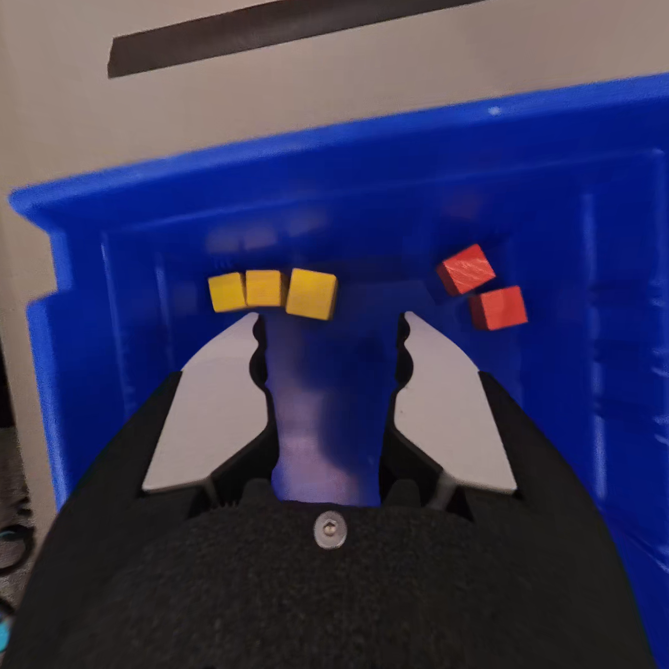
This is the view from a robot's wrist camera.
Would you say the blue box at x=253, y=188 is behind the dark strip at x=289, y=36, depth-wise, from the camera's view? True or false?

False.

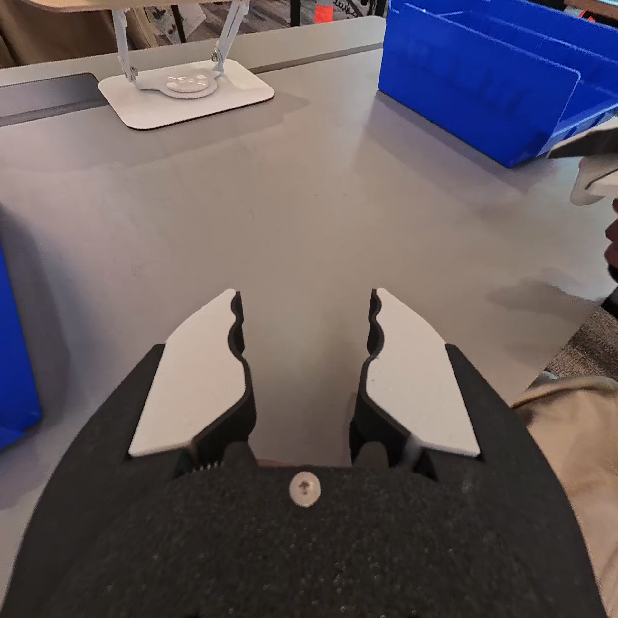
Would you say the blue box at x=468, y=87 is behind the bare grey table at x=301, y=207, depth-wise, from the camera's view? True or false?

True.

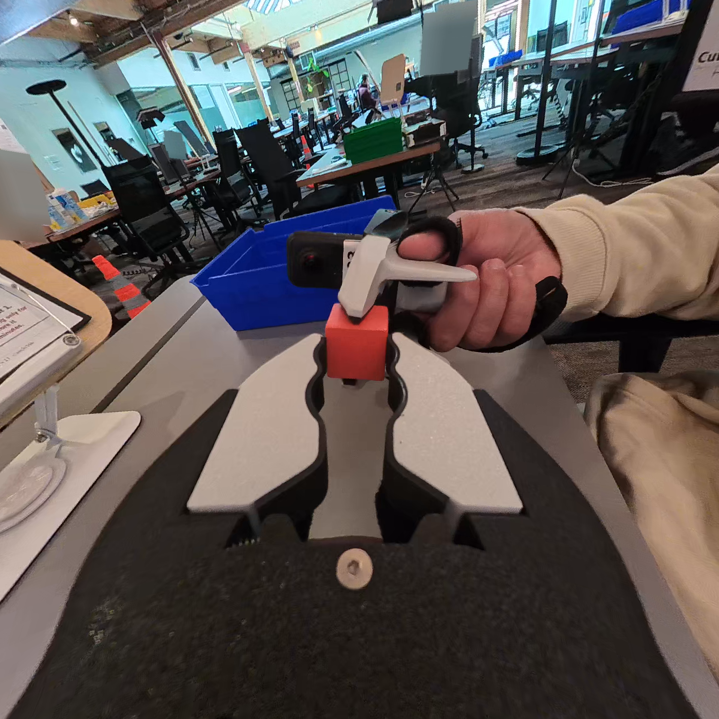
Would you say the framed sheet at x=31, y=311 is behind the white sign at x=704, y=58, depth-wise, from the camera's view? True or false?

False.

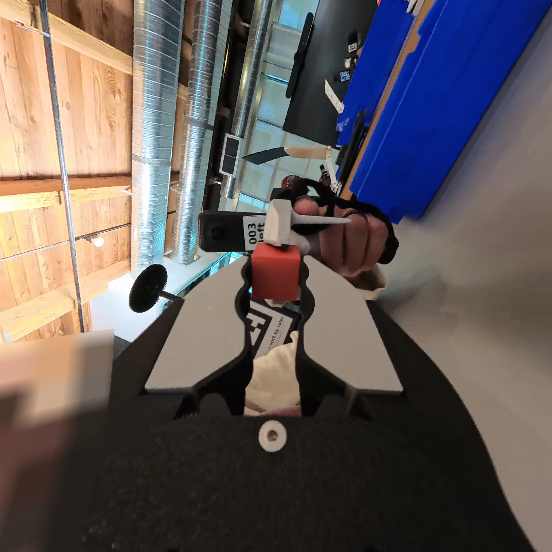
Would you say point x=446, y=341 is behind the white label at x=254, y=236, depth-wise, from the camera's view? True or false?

False.

